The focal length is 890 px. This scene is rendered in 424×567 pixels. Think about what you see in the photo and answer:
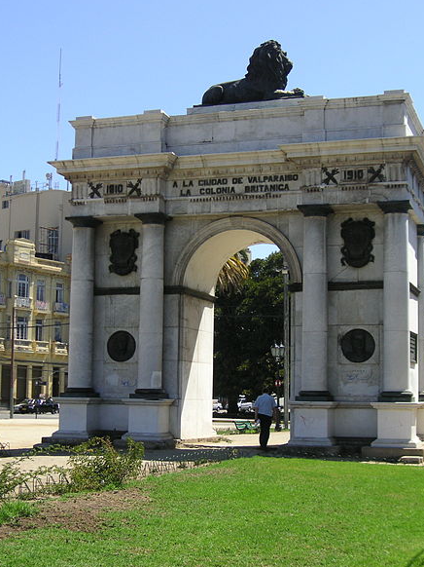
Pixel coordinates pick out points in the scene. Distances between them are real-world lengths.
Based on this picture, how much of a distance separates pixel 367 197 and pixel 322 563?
49.7 feet

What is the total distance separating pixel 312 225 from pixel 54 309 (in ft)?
192

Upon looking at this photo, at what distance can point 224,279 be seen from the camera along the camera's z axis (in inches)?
1859

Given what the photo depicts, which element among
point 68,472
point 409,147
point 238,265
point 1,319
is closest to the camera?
point 68,472

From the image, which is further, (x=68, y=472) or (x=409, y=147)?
(x=409, y=147)

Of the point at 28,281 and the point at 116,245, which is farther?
the point at 28,281

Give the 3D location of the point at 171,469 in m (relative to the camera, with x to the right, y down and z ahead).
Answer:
(-0.83, 3.83, 18.39)

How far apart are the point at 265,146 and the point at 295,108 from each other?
1.30 metres

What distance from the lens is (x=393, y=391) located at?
22411 millimetres

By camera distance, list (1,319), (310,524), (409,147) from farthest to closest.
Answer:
(1,319) → (409,147) → (310,524)

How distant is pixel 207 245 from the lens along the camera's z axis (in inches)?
1018

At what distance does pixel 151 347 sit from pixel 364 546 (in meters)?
15.1

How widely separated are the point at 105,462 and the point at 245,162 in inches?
453

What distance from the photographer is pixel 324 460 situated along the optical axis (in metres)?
20.7

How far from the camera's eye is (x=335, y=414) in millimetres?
23181

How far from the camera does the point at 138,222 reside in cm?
2581

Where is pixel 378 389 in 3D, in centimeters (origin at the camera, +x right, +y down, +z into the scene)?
(433, 274, 2305)

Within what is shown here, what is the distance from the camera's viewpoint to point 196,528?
437 inches

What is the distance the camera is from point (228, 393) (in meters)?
59.2

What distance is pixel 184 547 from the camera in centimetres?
996

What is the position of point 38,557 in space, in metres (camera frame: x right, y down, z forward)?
(-1.80, 2.83, 9.20)

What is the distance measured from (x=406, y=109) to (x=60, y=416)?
12877 mm
